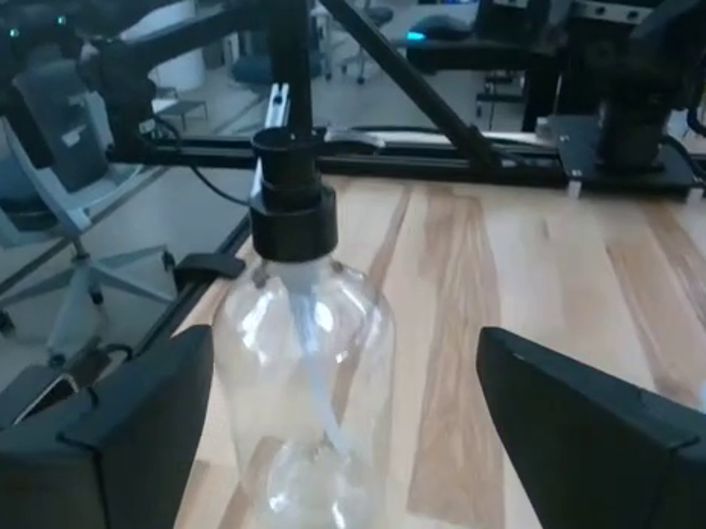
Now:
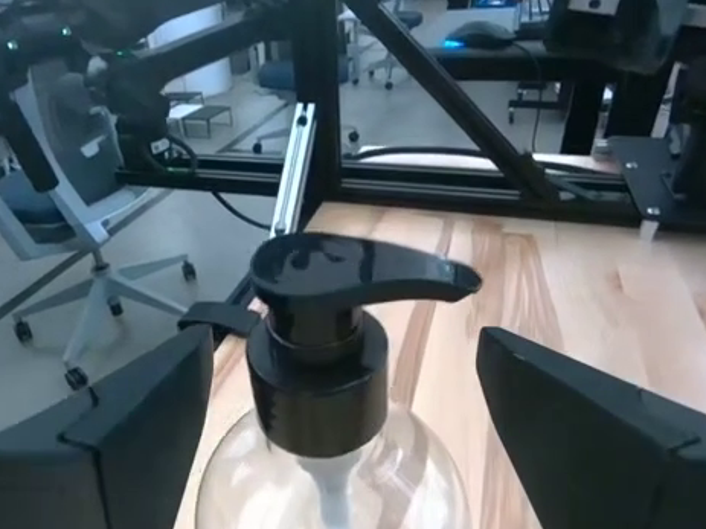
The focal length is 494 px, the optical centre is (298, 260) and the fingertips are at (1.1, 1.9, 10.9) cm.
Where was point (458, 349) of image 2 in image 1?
[412, 283]
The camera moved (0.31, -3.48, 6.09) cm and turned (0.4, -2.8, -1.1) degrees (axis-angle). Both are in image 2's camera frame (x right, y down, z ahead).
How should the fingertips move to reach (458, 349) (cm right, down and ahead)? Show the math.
Same point in image 1: (412, 283)
Lens distortion: small
Without the rotation = (412, 283) rotated by (-0.4, 2.8, 1.1) degrees = (437, 289)
Shift in y = 289 - 349 = -60 px
Pixels from centre = 289 - 260 = 29 px
Depth = (focal length × move down - pixels from centre × move ahead) / shift = (494 × (-3.48) - 29 × 6.09) / (-60) = (-1719.12 - 176.61) / (-60) = -1895.73 / (-60) = 31.6 cm
Right of the camera = (x - centre x) × depth / focal length = (458 - 298) × 31.6 / 494 = 10.2 cm
Down from the camera = (y - centre y) × depth / focal length = (349 - 260) × 31.6 / 494 = 5.7 cm
From the fingertips = (right, down, depth) - fingertips = (10.2, 5.7, 31.6) - (1.1, 1.9, 10.9) = (9.1, 3.8, 20.7) cm
Is that point where the fingertips would close? no
